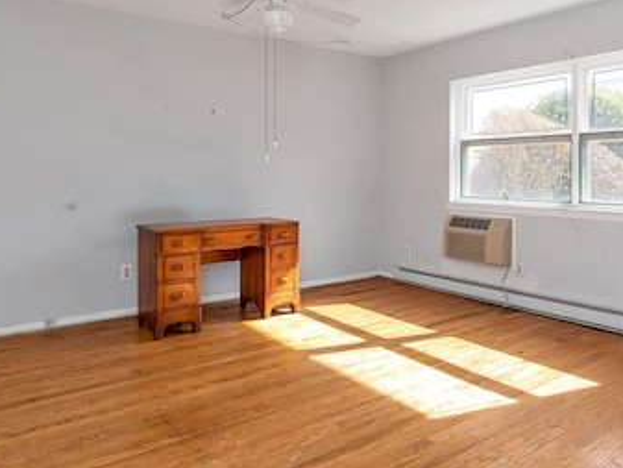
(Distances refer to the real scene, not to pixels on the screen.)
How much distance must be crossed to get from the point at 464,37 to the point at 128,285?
3719 mm

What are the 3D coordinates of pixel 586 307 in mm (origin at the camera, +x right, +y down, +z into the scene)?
(2133, 558, 4084)

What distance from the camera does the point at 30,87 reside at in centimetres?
385

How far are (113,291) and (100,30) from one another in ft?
6.76

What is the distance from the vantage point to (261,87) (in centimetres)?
493

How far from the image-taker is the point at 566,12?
3950mm

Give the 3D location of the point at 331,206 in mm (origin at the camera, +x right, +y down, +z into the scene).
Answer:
(224, -309, 5570)

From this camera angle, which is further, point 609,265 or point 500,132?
point 500,132

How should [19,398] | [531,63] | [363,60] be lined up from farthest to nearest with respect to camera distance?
[363,60] > [531,63] > [19,398]

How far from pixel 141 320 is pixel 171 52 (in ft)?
7.22

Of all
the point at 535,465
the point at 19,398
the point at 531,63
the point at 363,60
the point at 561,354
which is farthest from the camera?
the point at 363,60

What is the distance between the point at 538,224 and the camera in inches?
172

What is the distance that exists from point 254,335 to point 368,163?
2622 mm

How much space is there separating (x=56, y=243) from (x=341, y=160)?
2815 millimetres

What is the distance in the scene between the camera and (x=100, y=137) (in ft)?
13.7

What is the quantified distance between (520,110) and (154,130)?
3172mm

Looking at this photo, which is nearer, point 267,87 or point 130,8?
point 130,8

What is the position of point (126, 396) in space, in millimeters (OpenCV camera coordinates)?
(-963, 839, 2920)

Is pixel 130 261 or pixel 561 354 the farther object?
pixel 130 261

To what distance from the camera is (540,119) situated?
4388 mm

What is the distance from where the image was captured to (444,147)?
16.8 feet

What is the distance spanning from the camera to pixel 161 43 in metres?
4.35

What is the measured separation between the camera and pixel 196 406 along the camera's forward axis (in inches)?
110
